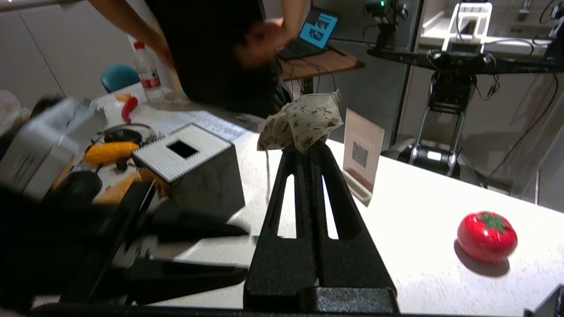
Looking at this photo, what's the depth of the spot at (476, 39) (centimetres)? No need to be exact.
I'd say 106 cm.

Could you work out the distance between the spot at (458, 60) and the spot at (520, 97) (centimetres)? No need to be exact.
About 52 cm.

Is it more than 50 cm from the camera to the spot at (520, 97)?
yes

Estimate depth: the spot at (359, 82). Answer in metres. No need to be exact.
The spot at (359, 82) sits about 1.55 m away.

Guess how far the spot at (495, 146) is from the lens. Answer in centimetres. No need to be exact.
Looks like 146 cm.

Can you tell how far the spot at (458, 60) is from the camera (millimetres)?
1016 mm from the camera.

